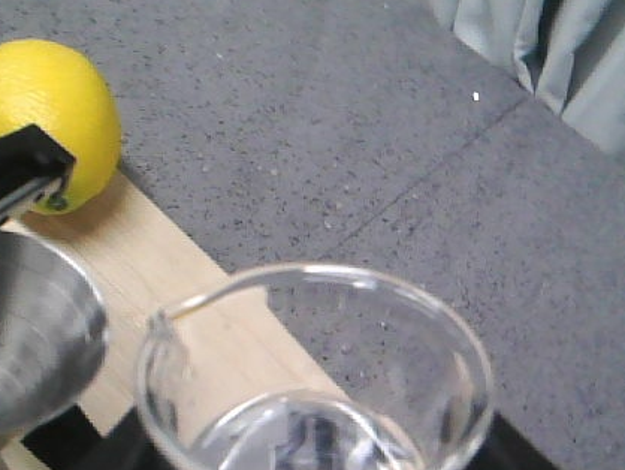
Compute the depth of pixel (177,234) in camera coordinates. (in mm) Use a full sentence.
The camera is separated from pixel (177,234) by 361 mm.
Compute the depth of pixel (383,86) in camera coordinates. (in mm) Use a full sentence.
The camera is separated from pixel (383,86) by 523 mm.
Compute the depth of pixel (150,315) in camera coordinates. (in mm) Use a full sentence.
The camera is separated from pixel (150,315) by 328 mm.
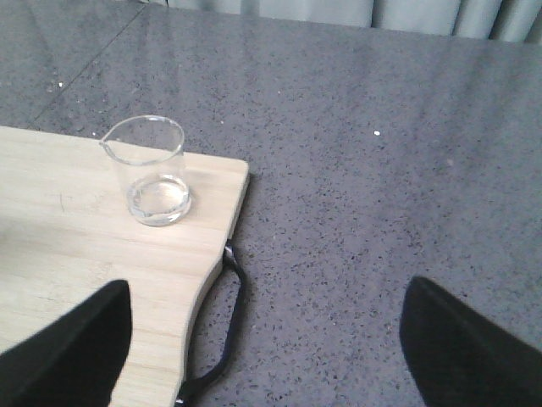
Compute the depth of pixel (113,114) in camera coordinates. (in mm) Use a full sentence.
The camera is separated from pixel (113,114) by 410 mm.
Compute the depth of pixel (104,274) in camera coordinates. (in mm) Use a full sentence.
The camera is separated from pixel (104,274) by 259 mm.
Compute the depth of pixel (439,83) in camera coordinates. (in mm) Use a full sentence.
The camera is separated from pixel (439,83) by 482 mm.
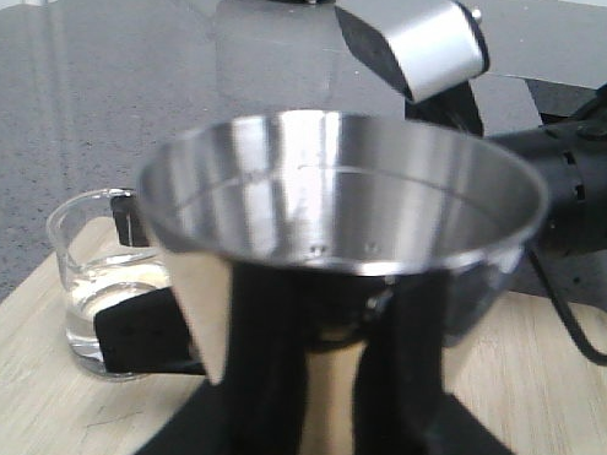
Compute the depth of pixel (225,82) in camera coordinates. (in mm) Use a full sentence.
The camera is separated from pixel (225,82) by 595 mm.
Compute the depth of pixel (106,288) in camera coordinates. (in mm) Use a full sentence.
The camera is separated from pixel (106,288) by 243 mm.
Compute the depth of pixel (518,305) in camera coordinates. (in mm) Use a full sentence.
The camera is separated from pixel (518,305) by 302 mm.
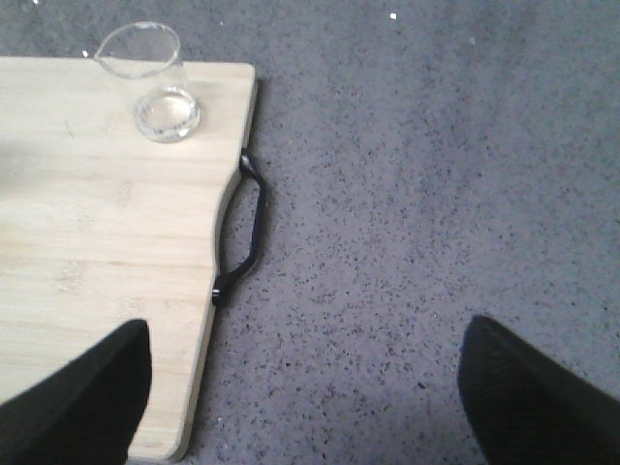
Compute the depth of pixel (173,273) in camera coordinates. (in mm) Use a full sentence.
The camera is separated from pixel (173,273) by 274 mm.
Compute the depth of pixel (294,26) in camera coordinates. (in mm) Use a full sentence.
The camera is separated from pixel (294,26) by 425 mm.
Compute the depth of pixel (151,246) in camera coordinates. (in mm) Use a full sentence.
The camera is separated from pixel (151,246) by 284 mm.
